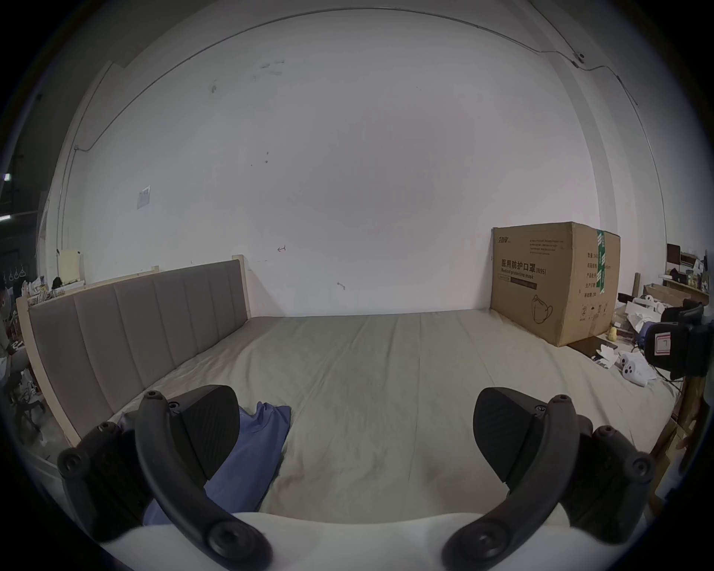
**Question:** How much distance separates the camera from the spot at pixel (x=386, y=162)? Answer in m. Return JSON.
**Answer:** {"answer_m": 1.039}

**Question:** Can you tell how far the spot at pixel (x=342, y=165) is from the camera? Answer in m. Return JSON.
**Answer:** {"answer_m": 1.052}

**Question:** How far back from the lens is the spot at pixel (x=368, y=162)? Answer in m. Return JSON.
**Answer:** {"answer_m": 1.044}

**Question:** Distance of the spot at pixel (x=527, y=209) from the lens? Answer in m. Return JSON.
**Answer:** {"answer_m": 1.039}

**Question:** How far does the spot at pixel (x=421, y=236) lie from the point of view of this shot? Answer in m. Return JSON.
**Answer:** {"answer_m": 1.117}

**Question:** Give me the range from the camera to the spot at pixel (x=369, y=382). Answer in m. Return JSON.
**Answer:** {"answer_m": 0.553}

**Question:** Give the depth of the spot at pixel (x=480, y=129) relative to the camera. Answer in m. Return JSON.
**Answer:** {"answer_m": 0.943}

